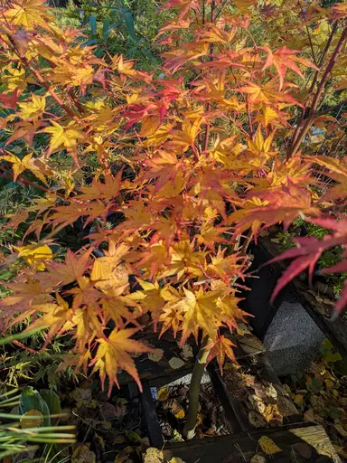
How far does the camera sit from the maple leaf near (278,208)? Answer in a sentence.
The maple leaf near (278,208) has a depth from the camera of 57.9 cm.

Which has the larger distance to the camera, the wooden plank near (227,401) or the yellow maple leaf near (117,356)? Answer in a sentence.
Between the wooden plank near (227,401) and the yellow maple leaf near (117,356), the greater distance from the camera belongs to the wooden plank.

How far is the wooden board near (172,350) from me, looking through this camera? Answer in a sentence.
The estimated depth of the wooden board near (172,350) from the camera is 107.5 cm.

So how far away from us is the slender green stem near (195,389) in this picture? Answer in a sentence.
The camera depth at the slender green stem near (195,389) is 95.4 cm.

In this photo, does the surface at (42,138) lie less than 70 cm from the point the shot was taken from? Answer yes or no.
No

What's the 3D distance the yellow maple leaf near (117,356) to the surface at (23,23)? Answer in a sentence.
Going straight from the yellow maple leaf near (117,356) to the surface at (23,23) covers 51.0 cm.

Say the depth of the surface at (23,23). Tell me briefly.
The surface at (23,23) is at a depth of 76.8 cm.

How far is the surface at (124,380) from me, looking through this camera? Answer in a sentence.
The photo places the surface at (124,380) at a depth of 104.2 cm.

